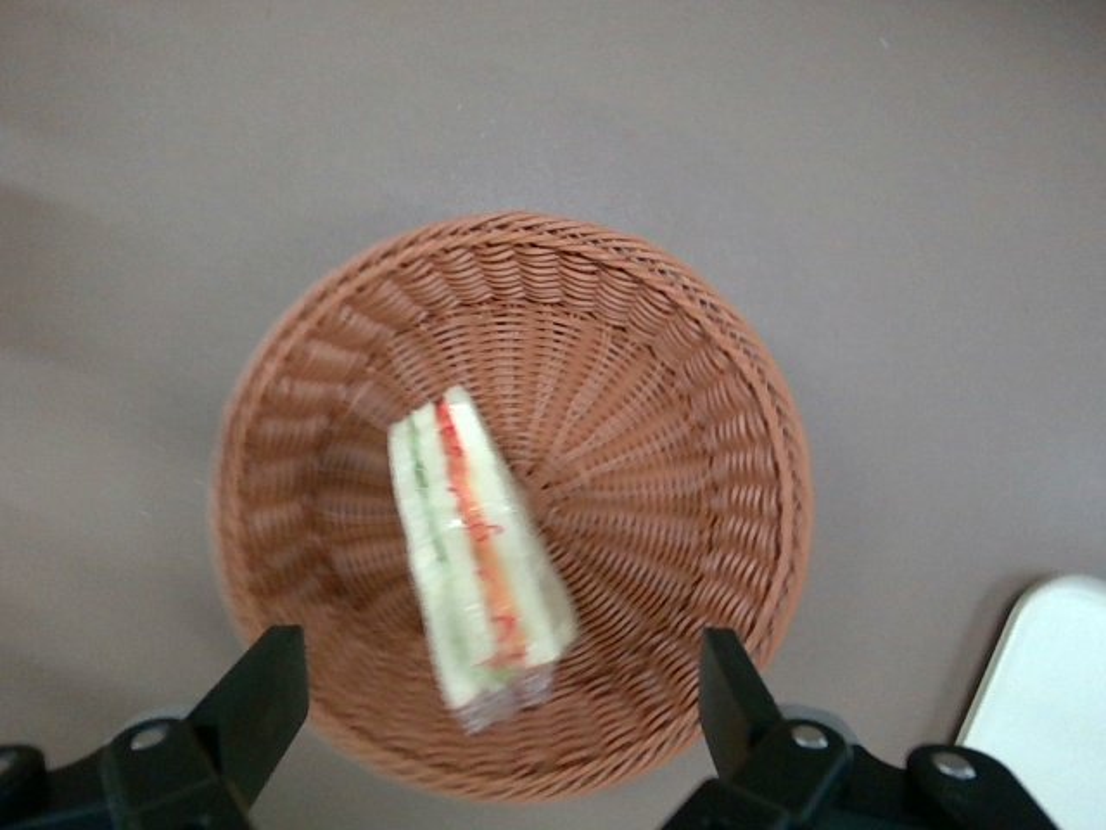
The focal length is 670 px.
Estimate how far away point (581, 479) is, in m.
0.362
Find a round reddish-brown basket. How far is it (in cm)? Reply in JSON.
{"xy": [692, 433], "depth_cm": 36.6}
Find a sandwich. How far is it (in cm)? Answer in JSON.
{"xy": [476, 554], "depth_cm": 28.7}
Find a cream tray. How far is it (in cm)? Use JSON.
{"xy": [1055, 692], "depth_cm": 39.8}
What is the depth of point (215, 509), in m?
0.321
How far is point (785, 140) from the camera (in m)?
0.365
